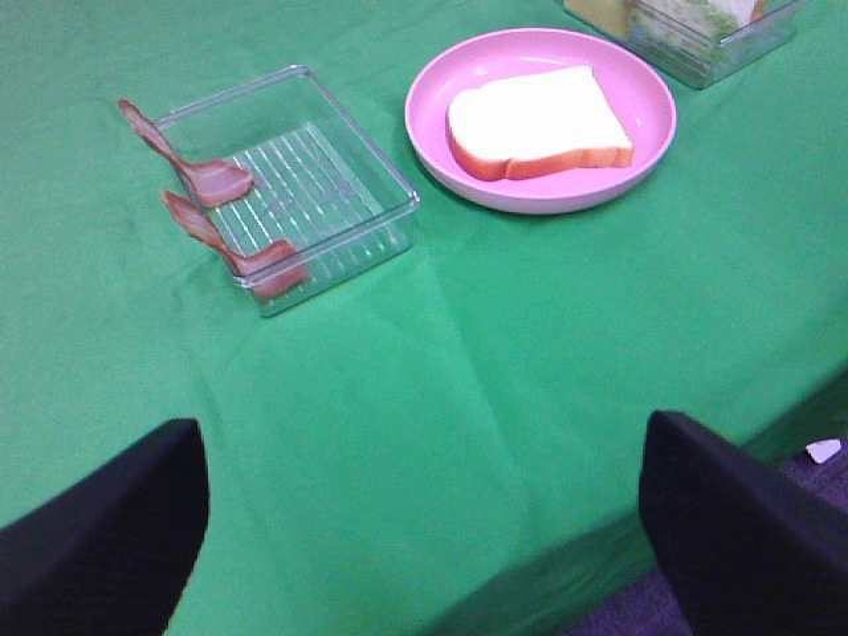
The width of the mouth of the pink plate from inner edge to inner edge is 189 mm.
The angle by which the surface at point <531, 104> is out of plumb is 88°.
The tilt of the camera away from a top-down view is 35°.
